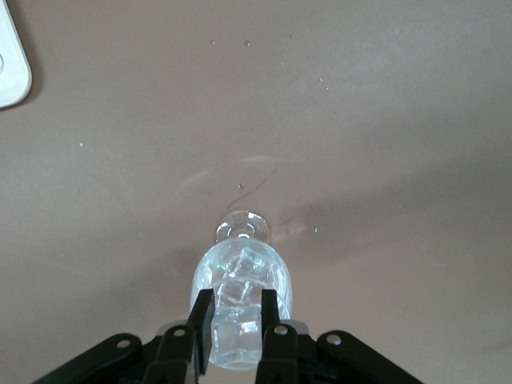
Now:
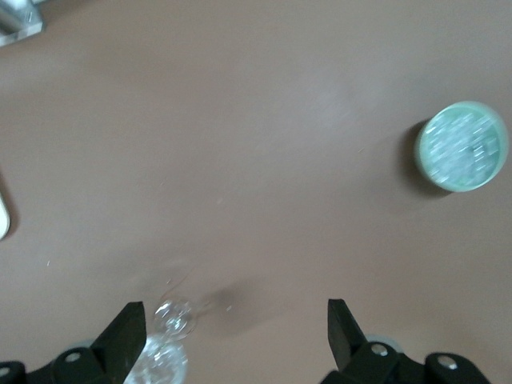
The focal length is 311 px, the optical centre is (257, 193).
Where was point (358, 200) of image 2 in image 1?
out of view
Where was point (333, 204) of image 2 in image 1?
[476, 100]
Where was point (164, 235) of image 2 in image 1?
[241, 120]
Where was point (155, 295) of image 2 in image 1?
[221, 202]
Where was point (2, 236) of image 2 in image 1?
[20, 97]
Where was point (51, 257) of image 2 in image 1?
[86, 135]
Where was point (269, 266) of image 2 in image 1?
[376, 178]
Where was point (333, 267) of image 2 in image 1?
[461, 188]
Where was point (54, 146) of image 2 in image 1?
out of view
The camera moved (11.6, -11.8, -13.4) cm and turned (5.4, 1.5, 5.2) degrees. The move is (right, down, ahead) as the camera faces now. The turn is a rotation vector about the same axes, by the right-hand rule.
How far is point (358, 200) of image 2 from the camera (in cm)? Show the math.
In image 1: out of view, so can't triangulate
Depth ≈ 52.1 cm
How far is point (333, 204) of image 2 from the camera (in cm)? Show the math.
In image 1: (476, 100)
Lens distortion: small
Without the rotation = (476, 100) rotated by (-5.4, -1.5, -5.2) degrees = (451, 114)
Shift in x = 451 - 333 = 118 px
Pixels from centre = 451 - 257 = 194 px
Depth = (focal length * move right - pixels from centre * move ahead) / shift = (311 * 11.6 - 194 * (-13.4)) / 118 = (3607.6 - (-2599.6)) / 118 = 6207.2 / 118 = 52.6 cm
